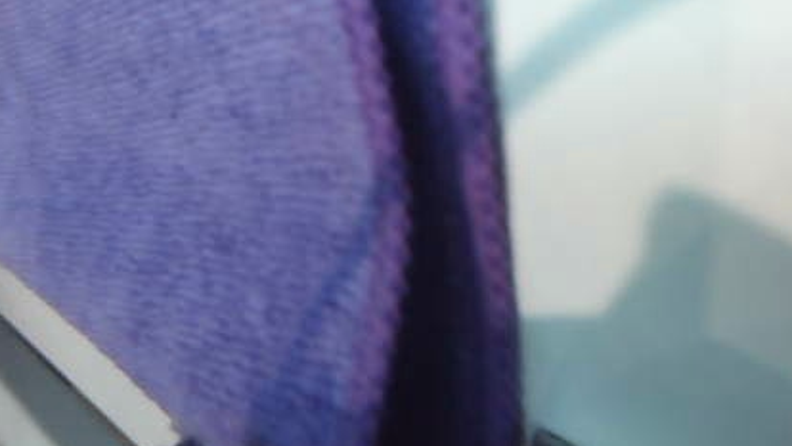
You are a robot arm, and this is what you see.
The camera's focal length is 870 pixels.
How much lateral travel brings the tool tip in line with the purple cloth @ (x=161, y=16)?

left: 3.6 cm

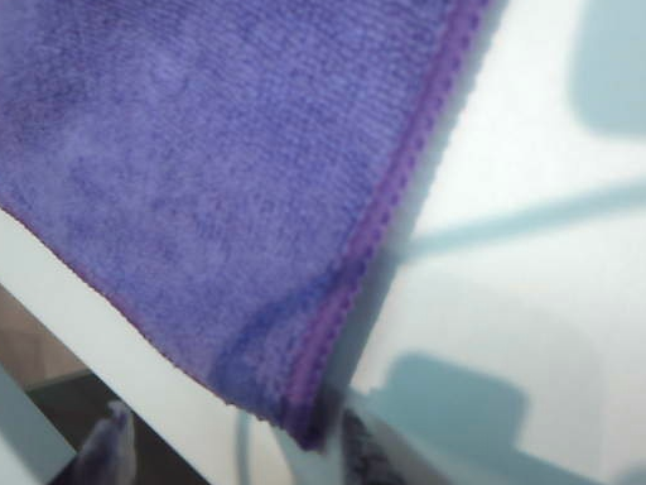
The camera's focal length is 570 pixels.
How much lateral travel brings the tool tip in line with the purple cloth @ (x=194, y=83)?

left: 1.4 cm

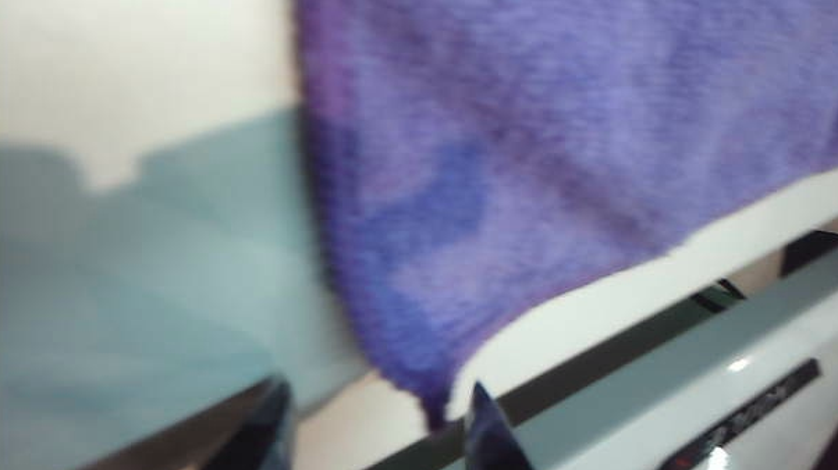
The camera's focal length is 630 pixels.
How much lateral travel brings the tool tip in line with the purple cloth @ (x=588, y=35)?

right: 3.2 cm

